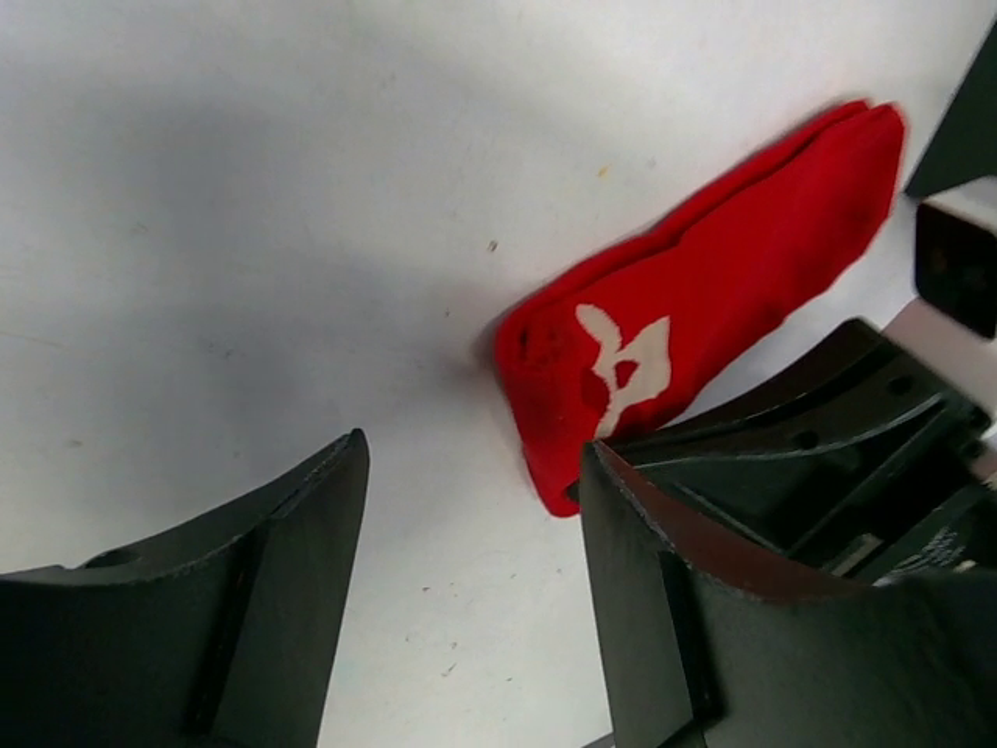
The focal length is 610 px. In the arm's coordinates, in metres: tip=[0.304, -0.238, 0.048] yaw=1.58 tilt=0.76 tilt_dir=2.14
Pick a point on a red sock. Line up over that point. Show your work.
Red sock: at (611, 351)
Spot straight below the gripper: (395, 390)
Offset right in the picture ≈ 0.077 m
Offset up in the picture ≈ -0.006 m, ignoring height (the point only appears above the landing spot because of the viewpoint)
Picture right, in the arm's axes = (cos(yaw), sin(yaw)) = (cos(1.58), sin(1.58)) = (-0.009, 1.000)
Picture up, in the arm's axes = (-sin(yaw), cos(yaw)) = (-1.000, -0.009)
Move = offset right · picture right + offset up · picture up = 0.077 · (-0.009, 1.000) + (-0.006) · (-1.000, -0.009) = (0.005, 0.077) m
Goal = tip + move = (0.304, -0.238) + (0.005, 0.077) = (0.309, -0.161) m
Distance to move = √(0.005² + 0.077²) = 0.077 m
Lined up before the move (within 0.02 m)? 0.077 ≥ 0.02, so no
